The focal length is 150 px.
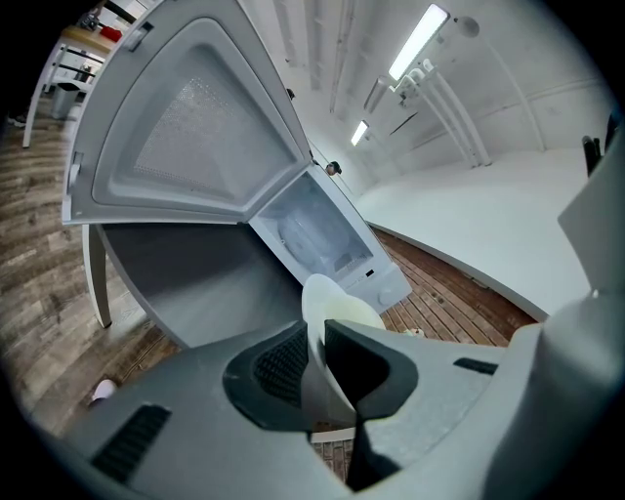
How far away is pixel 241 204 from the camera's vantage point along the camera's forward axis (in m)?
0.308

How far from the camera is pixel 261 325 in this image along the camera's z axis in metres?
0.226

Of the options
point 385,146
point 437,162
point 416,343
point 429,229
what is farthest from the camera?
point 385,146

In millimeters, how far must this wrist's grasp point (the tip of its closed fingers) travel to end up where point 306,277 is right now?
303

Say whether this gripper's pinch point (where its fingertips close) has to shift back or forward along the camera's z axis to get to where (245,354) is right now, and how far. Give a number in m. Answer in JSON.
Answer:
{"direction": "back", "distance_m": 0.052}

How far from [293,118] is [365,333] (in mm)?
271

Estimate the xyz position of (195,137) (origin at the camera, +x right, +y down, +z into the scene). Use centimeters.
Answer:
(-13.6, -12.8, 11.8)

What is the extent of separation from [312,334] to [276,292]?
24.5 cm

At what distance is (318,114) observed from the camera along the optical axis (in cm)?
385.9

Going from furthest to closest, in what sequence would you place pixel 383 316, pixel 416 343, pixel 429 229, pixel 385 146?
pixel 385 146
pixel 429 229
pixel 383 316
pixel 416 343

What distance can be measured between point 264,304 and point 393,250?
61.36 inches

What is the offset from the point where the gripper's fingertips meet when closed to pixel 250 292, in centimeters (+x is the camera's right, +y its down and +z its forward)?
(-12.6, 3.0, 14.8)

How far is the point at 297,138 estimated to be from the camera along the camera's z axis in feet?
0.730

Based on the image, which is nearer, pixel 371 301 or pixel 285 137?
pixel 285 137

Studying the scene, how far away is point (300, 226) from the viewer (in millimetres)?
645

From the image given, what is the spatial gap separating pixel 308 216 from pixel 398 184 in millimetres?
3093

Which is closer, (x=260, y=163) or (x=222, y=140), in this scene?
(x=222, y=140)

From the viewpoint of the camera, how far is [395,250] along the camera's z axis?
4.769 ft

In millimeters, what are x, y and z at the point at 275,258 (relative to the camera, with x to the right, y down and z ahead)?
(-112, 30, 429)

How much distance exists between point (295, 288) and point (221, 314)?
0.247m

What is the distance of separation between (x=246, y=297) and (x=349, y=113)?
504.4 centimetres

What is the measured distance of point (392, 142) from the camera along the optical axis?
266.3 cm

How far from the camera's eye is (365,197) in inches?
157.87

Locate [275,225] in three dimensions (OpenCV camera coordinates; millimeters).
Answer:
(-123, -75, 468)

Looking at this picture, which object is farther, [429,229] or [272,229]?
[429,229]

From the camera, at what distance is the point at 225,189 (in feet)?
0.768

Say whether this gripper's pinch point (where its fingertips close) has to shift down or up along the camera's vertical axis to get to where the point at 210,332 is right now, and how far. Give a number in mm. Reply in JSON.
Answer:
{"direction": "down", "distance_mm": 52}
